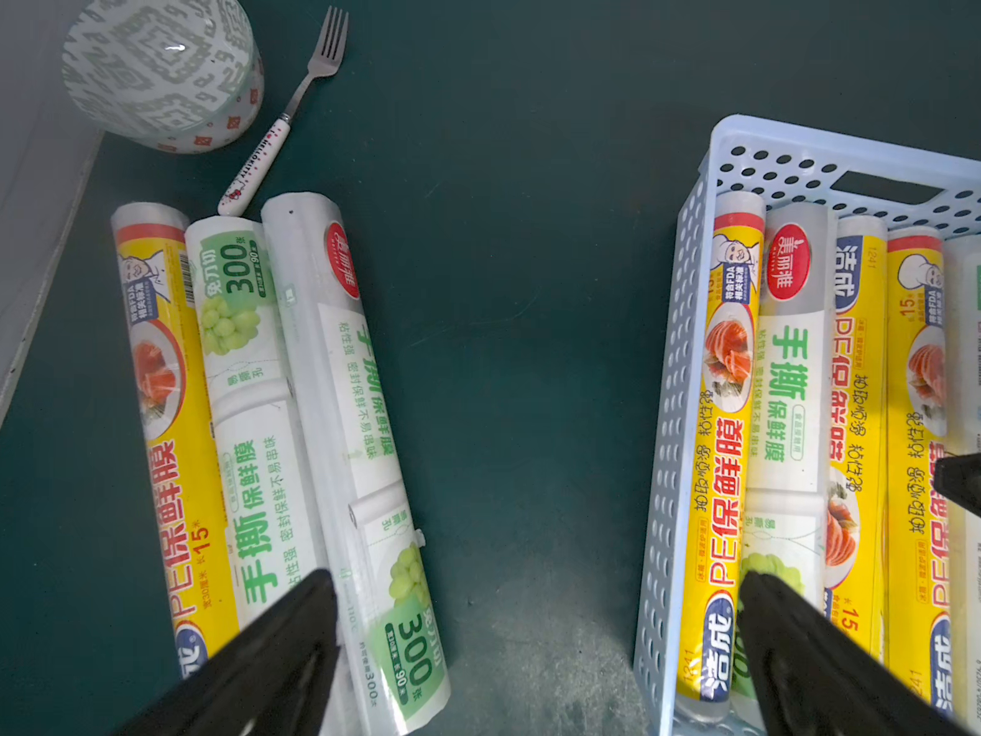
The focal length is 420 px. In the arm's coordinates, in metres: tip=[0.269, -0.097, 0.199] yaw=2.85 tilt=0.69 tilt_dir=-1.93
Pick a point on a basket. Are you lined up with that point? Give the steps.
Basket: at (784, 161)
Spot straight below the gripper: (530, 513)
Error right in the picture ≈ 0.163 m
Error up in the picture ≈ 0.209 m
Picture right, in the arm's axes = (cos(yaw), sin(yaw)) = (cos(2.85), sin(2.85)) = (-0.958, 0.287)
Picture up, in the arm's axes = (-sin(yaw), cos(yaw)) = (-0.287, -0.958)
Move = error right · picture right + error up · picture up = 0.163 · (-0.958, 0.287) + 0.209 · (-0.287, -0.958) = (-0.216, -0.153) m
Target = tip + move = (0.269, -0.097) + (-0.216, -0.153) = (0.053, -0.250) m
Distance to move = √((-0.216)² + (-0.153)²) = 0.265 m
Lined up (within 0.02 m)? 0.265 ≥ 0.02, so no
